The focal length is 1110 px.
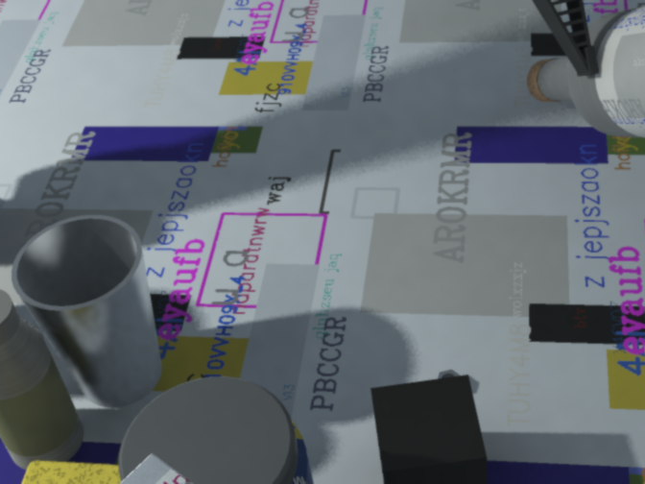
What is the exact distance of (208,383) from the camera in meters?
0.519

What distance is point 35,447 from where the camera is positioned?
0.611 meters

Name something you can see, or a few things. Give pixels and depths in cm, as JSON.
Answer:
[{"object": "bottle", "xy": [16, 379], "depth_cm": 57.3}, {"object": "cup", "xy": [101, 326], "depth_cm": 59.2}]

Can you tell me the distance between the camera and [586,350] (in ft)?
2.107

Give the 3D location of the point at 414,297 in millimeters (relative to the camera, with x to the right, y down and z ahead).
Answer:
(57, 34, 687)

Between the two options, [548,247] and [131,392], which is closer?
[131,392]

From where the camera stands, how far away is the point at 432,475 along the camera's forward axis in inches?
21.54

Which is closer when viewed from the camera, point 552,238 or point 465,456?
point 465,456

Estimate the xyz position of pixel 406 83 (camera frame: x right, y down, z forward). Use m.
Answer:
(0.063, -0.120, 0.838)

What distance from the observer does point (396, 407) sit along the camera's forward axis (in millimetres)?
567

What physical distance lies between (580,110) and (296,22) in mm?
317

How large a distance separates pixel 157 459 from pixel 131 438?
112 millimetres

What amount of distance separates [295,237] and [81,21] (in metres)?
0.337

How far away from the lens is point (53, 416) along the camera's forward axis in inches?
23.79

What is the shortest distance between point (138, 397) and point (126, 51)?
359mm

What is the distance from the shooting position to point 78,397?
2.170 feet

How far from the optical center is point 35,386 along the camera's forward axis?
583mm
